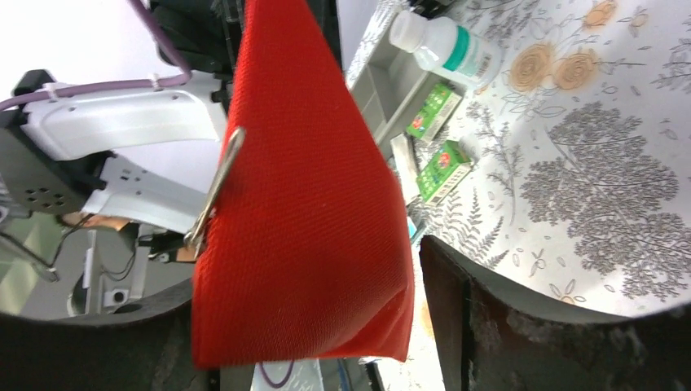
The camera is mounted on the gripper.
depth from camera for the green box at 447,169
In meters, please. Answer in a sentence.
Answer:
The estimated depth of the green box at 447,169 from the camera is 0.332 m.
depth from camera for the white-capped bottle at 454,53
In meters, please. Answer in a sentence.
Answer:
The estimated depth of the white-capped bottle at 454,53 from the camera is 0.298 m.
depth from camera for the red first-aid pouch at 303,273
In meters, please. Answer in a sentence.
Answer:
The estimated depth of the red first-aid pouch at 303,273 from the camera is 0.084 m.
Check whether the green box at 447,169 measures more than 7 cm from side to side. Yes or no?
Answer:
no
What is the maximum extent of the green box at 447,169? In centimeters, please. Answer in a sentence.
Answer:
The longest side of the green box at 447,169 is approximately 6.1 cm.
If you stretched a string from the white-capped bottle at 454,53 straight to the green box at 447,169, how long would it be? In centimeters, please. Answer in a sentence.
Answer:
The actual distance between the white-capped bottle at 454,53 and the green box at 447,169 is close to 10.2 cm.
